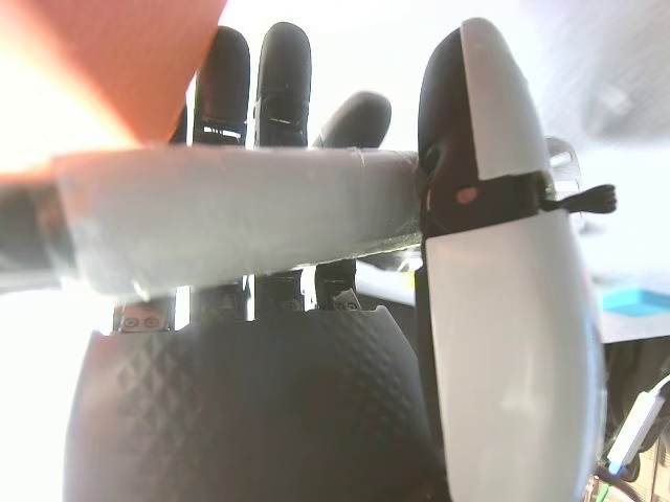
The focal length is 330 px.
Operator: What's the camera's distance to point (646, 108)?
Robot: About 13.9 centimetres.
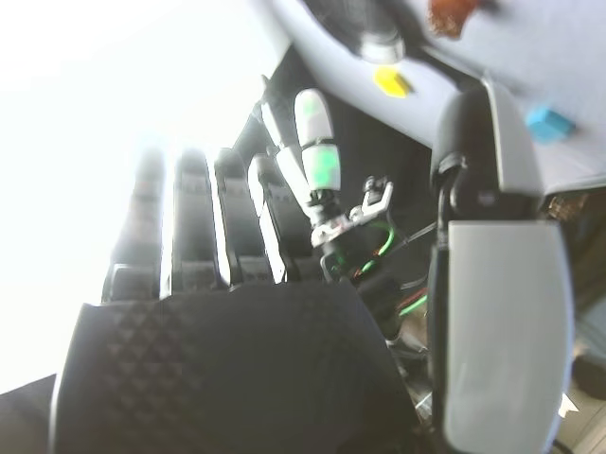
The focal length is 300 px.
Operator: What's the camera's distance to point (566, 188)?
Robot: About 45.3 centimetres.
